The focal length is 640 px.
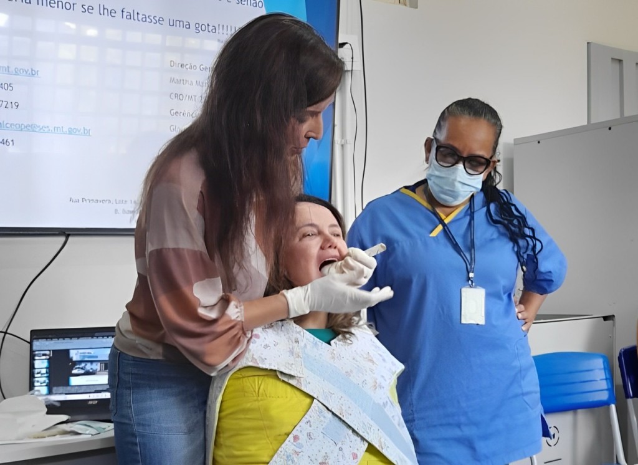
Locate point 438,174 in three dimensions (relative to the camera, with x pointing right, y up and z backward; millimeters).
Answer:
(307, 149, -1637)

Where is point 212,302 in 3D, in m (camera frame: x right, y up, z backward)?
(-0.17, -0.11, -0.99)

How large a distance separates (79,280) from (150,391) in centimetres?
121

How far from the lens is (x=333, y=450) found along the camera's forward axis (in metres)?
1.10

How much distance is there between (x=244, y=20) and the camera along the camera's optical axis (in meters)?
2.46

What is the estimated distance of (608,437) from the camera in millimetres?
2580

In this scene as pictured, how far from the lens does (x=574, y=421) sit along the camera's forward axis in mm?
2477

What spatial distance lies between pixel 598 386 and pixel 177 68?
6.38 feet

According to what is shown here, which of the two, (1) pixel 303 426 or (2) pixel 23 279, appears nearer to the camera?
(1) pixel 303 426

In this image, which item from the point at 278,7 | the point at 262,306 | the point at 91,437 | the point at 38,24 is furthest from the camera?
the point at 278,7

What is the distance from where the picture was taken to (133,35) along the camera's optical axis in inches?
86.7

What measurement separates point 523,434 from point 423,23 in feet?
6.56

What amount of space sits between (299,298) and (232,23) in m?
1.65

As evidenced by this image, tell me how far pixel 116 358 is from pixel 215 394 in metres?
0.18

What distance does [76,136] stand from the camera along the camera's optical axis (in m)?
2.10

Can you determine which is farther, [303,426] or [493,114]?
[493,114]

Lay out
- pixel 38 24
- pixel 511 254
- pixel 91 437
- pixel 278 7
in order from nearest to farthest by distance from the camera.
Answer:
pixel 91 437 < pixel 511 254 < pixel 38 24 < pixel 278 7

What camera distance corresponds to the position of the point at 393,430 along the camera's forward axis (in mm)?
1202

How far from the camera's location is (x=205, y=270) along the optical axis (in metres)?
0.99

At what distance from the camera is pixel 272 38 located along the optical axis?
1036 mm

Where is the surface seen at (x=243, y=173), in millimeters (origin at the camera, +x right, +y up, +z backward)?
(-120, 94, -1025)

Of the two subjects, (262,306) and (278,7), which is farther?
(278,7)

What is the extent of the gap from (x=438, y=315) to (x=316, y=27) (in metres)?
1.45
